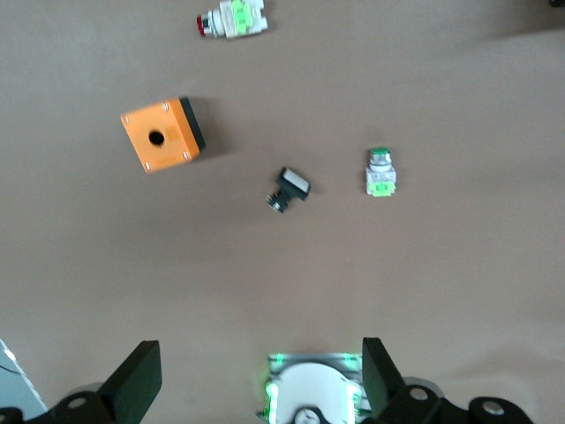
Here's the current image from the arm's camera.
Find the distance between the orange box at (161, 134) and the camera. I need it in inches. It's about 17.6 in away.
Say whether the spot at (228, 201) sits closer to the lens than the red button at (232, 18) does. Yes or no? No
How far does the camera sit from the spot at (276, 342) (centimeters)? Roughly 65.5 cm from the viewpoint.
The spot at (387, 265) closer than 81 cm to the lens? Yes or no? Yes
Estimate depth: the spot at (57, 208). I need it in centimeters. I'd say 57.2 cm.
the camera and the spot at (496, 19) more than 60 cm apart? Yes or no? No
